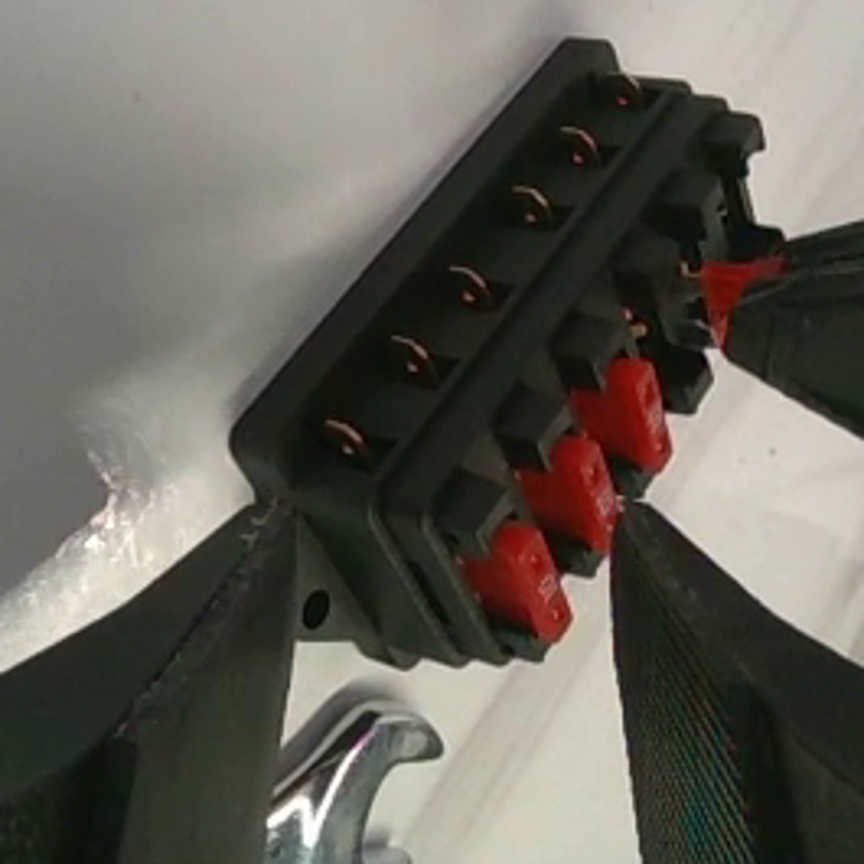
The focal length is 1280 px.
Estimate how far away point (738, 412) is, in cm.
29.2
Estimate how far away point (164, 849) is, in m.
0.090
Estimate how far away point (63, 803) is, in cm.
6.9
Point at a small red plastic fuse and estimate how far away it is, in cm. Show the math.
Location: (572, 497)
Opposite edges: (533, 513), (613, 487)
Apparent size = sqrt((613 - 533)^2 + (513 - 487)^2) = 84 px
Actual size ≈ 1.2 cm
Depth = focal length * actual size / apparent size = 1280 * 1.2 / 84 = 18.3 cm
